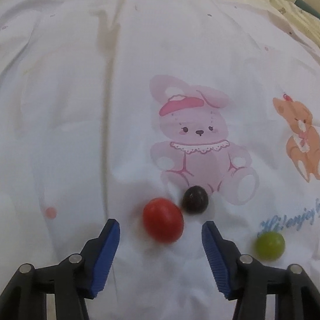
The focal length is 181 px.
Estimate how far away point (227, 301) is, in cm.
13.5
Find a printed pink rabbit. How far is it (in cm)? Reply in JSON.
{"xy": [197, 137], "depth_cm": 17.8}
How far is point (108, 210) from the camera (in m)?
0.142
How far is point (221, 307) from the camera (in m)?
0.133
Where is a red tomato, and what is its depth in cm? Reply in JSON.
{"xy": [162, 219], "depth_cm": 13.1}
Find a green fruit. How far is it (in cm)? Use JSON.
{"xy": [269, 246], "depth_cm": 13.8}
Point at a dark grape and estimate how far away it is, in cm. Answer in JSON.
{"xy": [195, 200], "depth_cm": 15.5}
